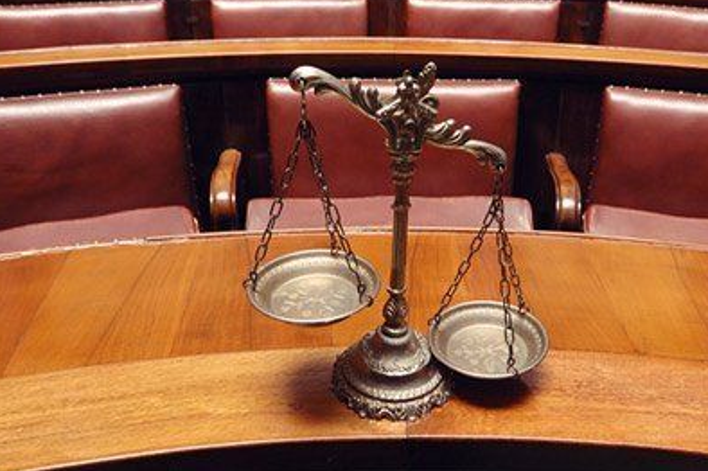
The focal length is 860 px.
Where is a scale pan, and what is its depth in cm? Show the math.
Pixel: (311, 288)
Edges: (248, 292), (378, 284)
Size in the image = √((378 - 248)² + (292 - 284)²) = 130 px
True size ≈ 13.0 cm
Depth = focal length × true size / size in the image = 860 × 13.0 / 130 = 86.0 cm
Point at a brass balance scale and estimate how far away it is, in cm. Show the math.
Pixel: (354, 283)
Edges: (336, 78), (437, 405)
Size in the image = √((437 - 336)² + (405 - 78)²) = 342 px
True size ≈ 33.3 cm
Depth = focal length × true size / size in the image = 860 × 33.3 / 342 = 83.7 cm
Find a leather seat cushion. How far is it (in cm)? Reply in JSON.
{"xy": [44, 236], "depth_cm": 149.0}
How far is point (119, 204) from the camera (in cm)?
156.9
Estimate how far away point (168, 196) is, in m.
1.603
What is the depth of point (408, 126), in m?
0.718
